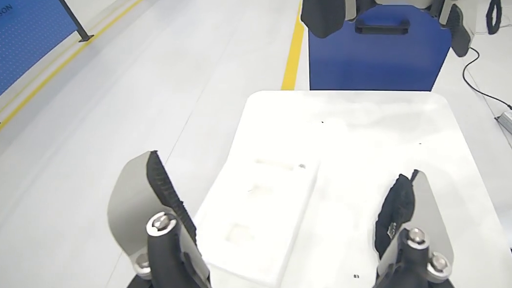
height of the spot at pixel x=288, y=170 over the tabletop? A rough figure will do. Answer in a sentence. Measured up from the tabletop, the spot at pixel x=288, y=170 is at 3 cm.
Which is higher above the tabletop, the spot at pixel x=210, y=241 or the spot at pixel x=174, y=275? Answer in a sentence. The one that's higher is the spot at pixel x=174, y=275.
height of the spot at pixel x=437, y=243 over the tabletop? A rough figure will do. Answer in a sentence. Measured up from the tabletop, the spot at pixel x=437, y=243 is at 37 cm.
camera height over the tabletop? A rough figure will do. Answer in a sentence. The camera is 46 cm above the tabletop.
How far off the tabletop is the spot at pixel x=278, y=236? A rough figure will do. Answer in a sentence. Measured up from the tabletop, the spot at pixel x=278, y=236 is at 4 cm.
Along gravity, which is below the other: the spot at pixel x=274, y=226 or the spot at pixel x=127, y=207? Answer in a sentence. The one that's lower is the spot at pixel x=274, y=226.
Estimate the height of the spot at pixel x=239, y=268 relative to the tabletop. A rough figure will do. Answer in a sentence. Relative to the tabletop, the height of the spot at pixel x=239, y=268 is 4 cm.
